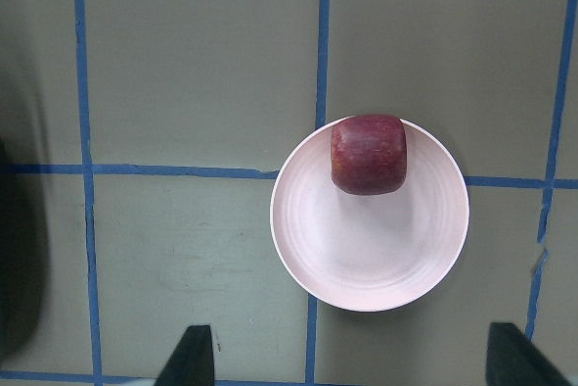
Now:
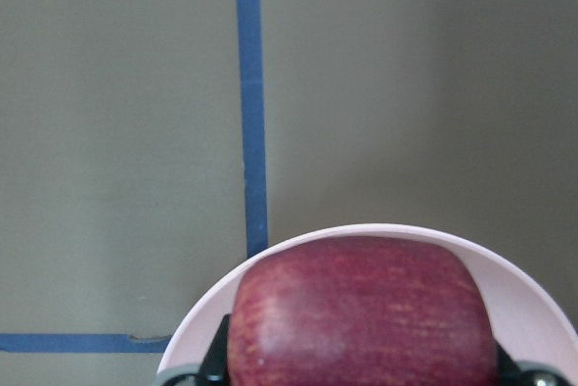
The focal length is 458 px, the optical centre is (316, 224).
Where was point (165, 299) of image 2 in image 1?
[276, 152]
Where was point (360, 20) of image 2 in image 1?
[371, 27]
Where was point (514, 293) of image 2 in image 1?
[433, 147]
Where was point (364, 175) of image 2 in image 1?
[370, 96]
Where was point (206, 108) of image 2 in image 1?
[301, 63]
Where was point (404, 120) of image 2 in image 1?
[388, 72]
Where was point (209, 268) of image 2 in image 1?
[297, 138]
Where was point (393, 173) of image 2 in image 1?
[383, 96]
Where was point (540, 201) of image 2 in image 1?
[448, 111]
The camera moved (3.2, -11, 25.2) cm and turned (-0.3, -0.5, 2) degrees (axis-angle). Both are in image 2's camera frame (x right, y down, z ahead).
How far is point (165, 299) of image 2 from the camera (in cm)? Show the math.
In image 1: (276, 152)
Lens distortion: small
With the camera's turn undone = (276, 152) rotated by (0.3, 0.5, -2) degrees = (277, 151)
Disparity in y = 151 − 299 = -148 px
Pixels from centre = 151 − 224 = -73 px
Depth = (focal length × move down − pixels from centre × move ahead) ÷ disparity = (458 × (-11) − (-73) × 25.2) ÷ (-148) = (-5038 − (-1839.6)) ÷ (-148) = -3198.4 ÷ (-148) = 21.6 cm
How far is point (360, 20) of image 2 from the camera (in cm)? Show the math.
In image 1: (371, 27)
Lens distortion: small
With the camera's turn undone = (371, 27) rotated by (0.3, 0.5, -2) degrees = (368, 22)
Disparity in x = 368 − 360 = 8 px, too small to triangulate
Depth ≈ 19.3 cm
